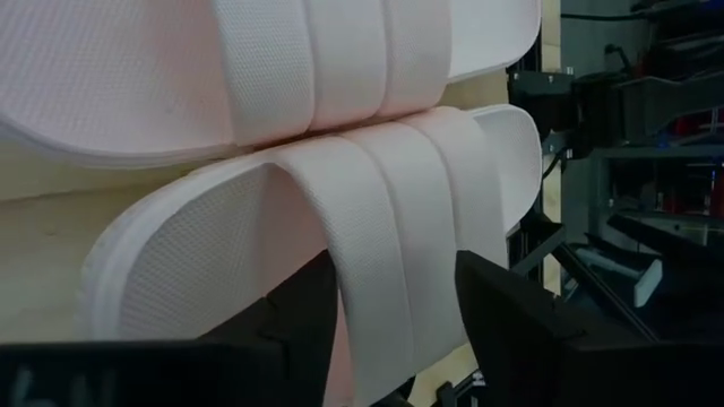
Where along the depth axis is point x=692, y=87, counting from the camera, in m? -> 0.409 m.
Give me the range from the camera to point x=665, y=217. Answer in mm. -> 2330 mm.
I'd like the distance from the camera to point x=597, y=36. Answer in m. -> 2.892 m.
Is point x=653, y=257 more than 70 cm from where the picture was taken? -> Yep.
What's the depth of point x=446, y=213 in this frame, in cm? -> 12.5 cm.
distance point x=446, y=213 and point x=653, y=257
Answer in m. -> 2.107 m.
